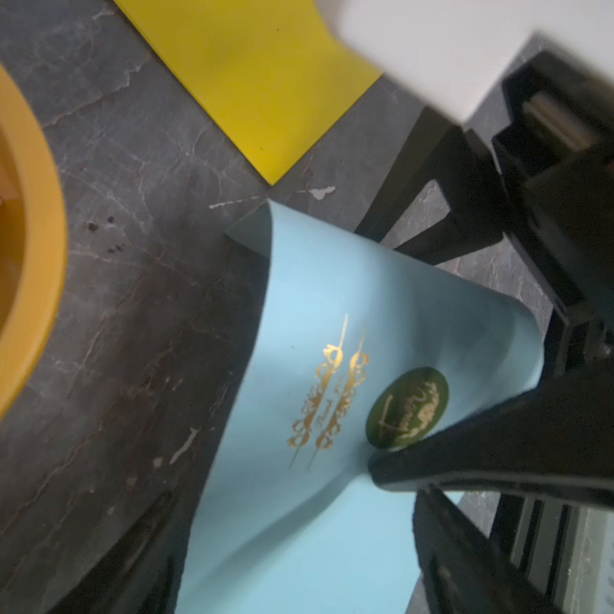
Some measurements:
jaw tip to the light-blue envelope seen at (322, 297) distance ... 5.4 centimeters
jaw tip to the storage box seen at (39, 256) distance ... 8.2 centimeters
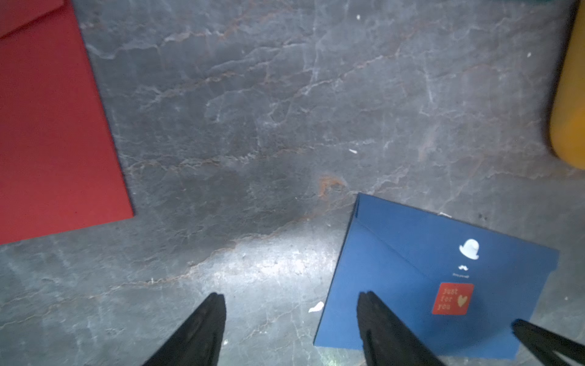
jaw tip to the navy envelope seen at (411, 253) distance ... 11.1 centimeters
